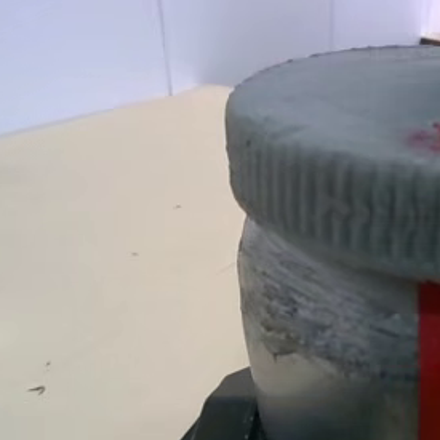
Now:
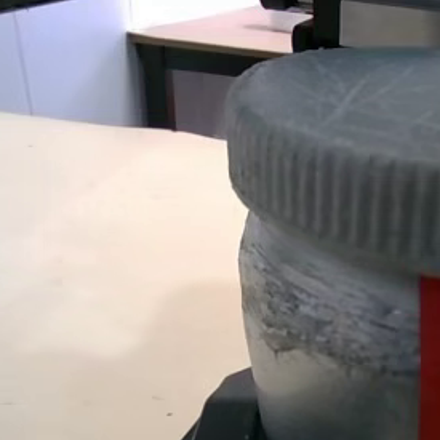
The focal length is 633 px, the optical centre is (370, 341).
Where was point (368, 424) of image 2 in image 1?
on the gripper
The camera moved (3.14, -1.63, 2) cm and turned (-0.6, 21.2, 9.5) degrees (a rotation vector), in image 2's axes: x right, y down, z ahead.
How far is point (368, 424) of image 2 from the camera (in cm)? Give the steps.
In image 1: it moves with the camera, so can't triangulate
Depth by eye ≈ 5.9 cm
